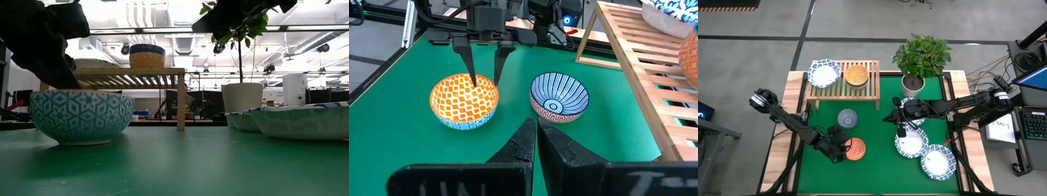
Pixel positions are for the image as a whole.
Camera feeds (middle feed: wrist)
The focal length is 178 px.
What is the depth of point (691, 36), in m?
0.210
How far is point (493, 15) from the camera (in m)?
0.255
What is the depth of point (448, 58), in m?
0.473
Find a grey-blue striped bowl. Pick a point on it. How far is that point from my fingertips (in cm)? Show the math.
Where the fingertips would meet: at (539, 128), depth ~ 10.9 cm
Grey-blue striped bowl: at (559, 98), depth ~ 40.1 cm
Forward = object depth - fingertip depth = 40.1 - 10.9 = 29.2 cm
Right of the fingertips ~ 7.5 cm
Down from the fingertips ~ -1.8 cm
Straight-line distance = sqrt(forward**2 + right**2 + down**2) = sqrt(29.2**2 + 7.5**2 + (-1.8)**2) = 30.2 cm
